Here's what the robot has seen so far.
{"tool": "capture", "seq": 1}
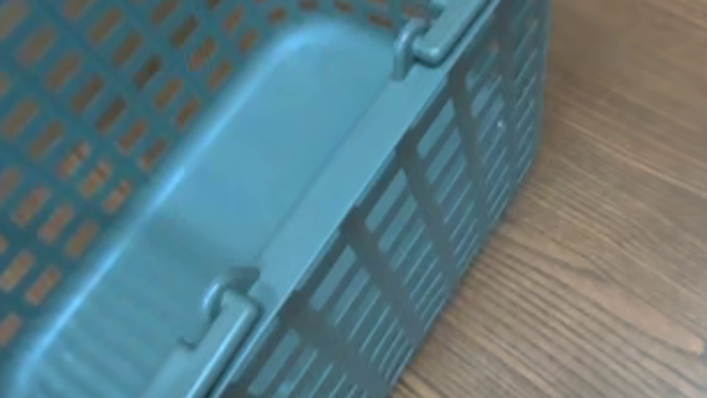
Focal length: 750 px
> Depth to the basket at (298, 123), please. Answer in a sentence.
That's 22.2in.
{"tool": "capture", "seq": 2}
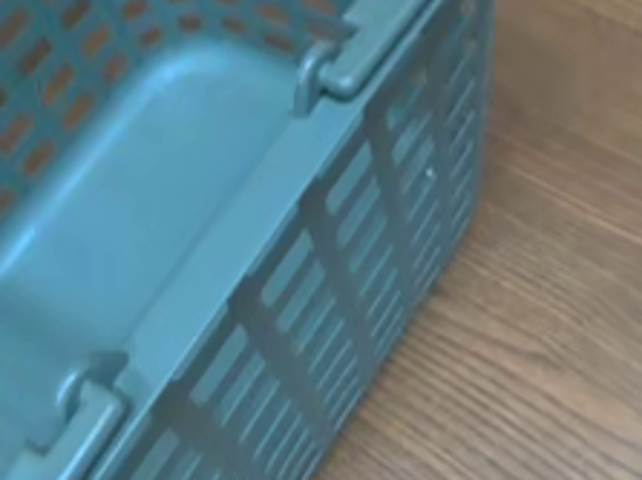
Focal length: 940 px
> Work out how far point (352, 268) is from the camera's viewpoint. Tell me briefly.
Around 13.6in.
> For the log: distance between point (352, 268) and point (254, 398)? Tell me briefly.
About 2.4in apart.
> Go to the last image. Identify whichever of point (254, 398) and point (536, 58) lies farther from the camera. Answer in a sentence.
That's point (536, 58).
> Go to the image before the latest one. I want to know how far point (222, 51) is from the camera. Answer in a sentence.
That's 22.0in.
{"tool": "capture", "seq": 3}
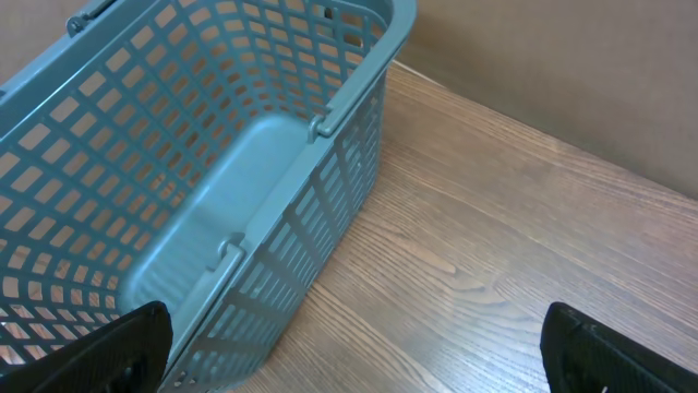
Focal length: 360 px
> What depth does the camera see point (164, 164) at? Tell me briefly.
Somewhere near 18.2in.
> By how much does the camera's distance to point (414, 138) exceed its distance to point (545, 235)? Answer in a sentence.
My estimate is 3.8in.
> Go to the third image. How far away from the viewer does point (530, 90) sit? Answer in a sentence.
It's about 20.6in away.
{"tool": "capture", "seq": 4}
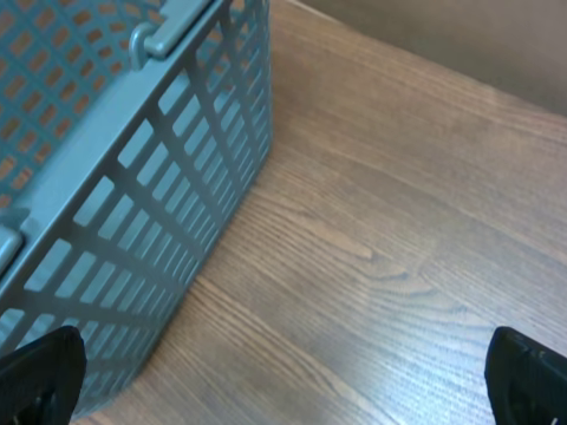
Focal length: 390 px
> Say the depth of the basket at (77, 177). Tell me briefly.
Maybe 5.9in.
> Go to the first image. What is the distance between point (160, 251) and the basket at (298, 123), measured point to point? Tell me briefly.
Best guess: 5.2in.
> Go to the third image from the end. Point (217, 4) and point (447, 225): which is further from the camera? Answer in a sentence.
Point (217, 4) is deeper.
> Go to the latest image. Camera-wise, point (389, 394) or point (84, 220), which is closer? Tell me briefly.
point (84, 220)
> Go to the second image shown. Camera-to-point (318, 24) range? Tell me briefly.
Close to 20.4in.
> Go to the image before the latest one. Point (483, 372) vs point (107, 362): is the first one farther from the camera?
Yep.
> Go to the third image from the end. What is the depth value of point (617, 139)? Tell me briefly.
Somewhere near 21.0in.
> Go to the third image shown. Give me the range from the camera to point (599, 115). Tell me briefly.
About 18.8in.
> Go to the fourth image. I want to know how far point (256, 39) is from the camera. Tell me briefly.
10.6in.
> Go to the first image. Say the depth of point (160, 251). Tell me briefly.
Around 21.4in.
